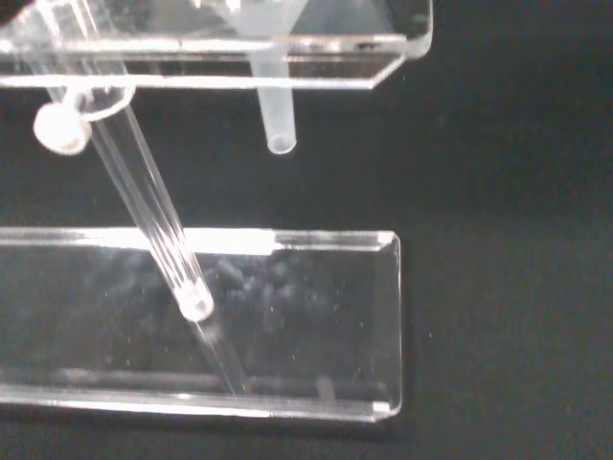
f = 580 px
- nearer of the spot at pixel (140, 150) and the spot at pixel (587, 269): spot at pixel (140, 150)
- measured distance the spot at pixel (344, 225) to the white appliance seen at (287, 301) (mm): No white appliance visible.
